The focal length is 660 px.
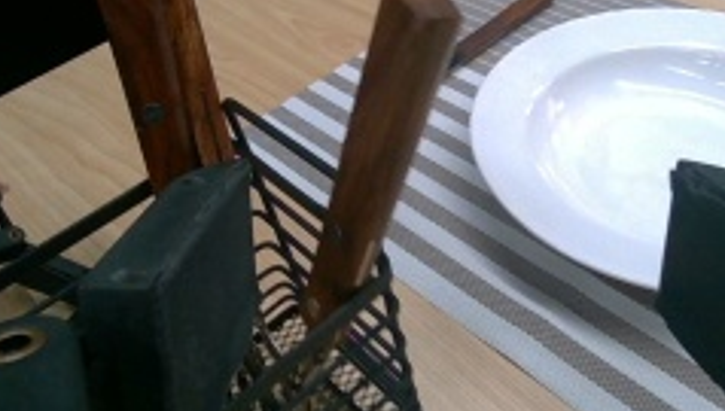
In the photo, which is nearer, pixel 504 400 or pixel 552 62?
pixel 504 400

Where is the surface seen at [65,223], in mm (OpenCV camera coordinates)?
(-169, 10, 388)

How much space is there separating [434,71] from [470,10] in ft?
1.26

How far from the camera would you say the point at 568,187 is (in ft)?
1.09

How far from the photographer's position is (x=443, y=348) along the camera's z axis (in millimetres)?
293

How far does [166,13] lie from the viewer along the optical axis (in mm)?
184

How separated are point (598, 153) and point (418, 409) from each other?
0.605 ft

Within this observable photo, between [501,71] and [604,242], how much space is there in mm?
128

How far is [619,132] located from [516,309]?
12.8 cm

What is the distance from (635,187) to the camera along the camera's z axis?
1.081 feet

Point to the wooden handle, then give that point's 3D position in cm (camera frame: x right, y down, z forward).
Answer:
[379,144], at (0.4, -1.2, 13.1)

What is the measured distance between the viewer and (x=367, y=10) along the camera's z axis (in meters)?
0.50

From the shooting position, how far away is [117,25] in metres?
0.17

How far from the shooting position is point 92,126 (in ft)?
1.48

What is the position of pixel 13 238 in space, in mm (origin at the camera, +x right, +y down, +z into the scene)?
(-162, 15, 318)

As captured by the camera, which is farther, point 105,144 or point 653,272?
point 105,144

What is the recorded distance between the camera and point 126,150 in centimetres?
42.5

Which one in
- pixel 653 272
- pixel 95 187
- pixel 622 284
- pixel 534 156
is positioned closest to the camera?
pixel 653 272
